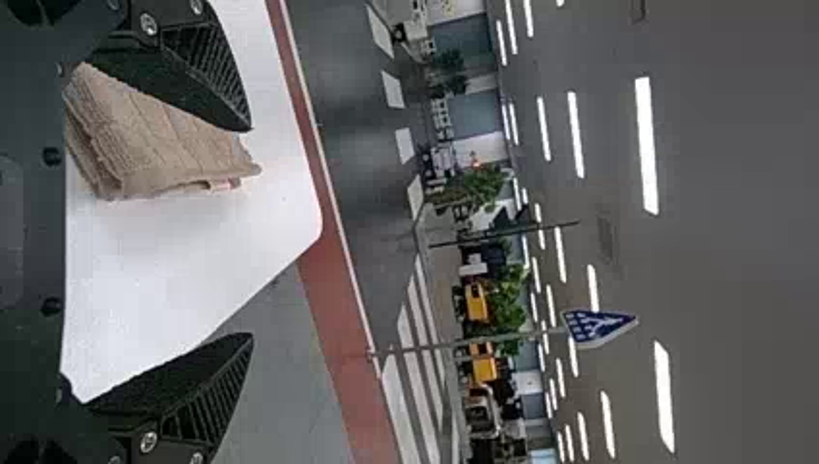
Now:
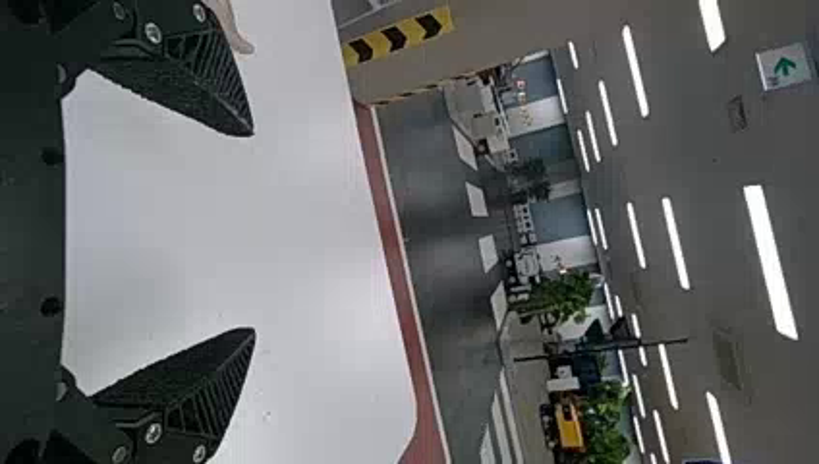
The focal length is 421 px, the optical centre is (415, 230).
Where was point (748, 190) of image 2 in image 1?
[638, 82]
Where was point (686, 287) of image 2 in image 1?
[581, 175]
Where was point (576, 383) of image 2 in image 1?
[485, 268]
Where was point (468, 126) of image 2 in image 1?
[383, 7]
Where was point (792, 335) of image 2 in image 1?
[655, 212]
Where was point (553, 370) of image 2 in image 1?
[465, 257]
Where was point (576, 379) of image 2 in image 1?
[485, 265]
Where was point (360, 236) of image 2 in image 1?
[259, 59]
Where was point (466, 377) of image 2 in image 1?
[384, 261]
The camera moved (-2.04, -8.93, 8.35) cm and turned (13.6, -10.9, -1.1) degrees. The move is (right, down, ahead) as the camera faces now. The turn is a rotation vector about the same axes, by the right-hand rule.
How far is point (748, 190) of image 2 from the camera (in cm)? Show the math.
Match in image 1: (638, 82)
Lens distortion: small
With the camera's turn undone = (638, 82) rotated by (-13.6, 10.9, 1.1) degrees = (739, 181)
Parallax in x = 739 - 748 = -9 px, too small to triangulate
Depth ≈ 341.6 cm
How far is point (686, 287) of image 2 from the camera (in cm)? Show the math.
Match in image 1: (581, 175)
Lens distortion: small
With the camera's turn undone = (581, 175) rotated by (-13.6, 10.9, 1.1) degrees = (682, 280)
Parallax in y = 280 - 287 = -7 px, too small to triangulate
Depth ≈ 564.3 cm
